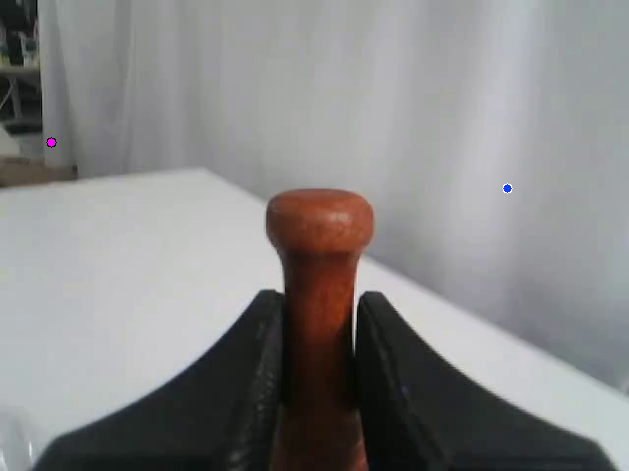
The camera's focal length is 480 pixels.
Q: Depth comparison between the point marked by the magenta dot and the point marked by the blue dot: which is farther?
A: point marked by the magenta dot
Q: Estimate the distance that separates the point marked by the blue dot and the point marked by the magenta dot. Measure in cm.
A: 244.5
